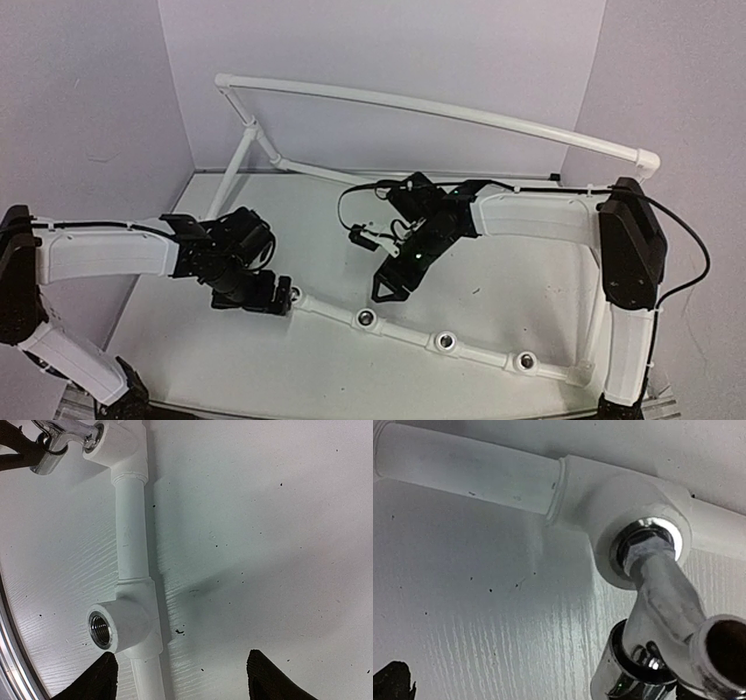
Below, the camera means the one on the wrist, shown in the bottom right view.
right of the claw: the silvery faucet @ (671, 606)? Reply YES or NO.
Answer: YES
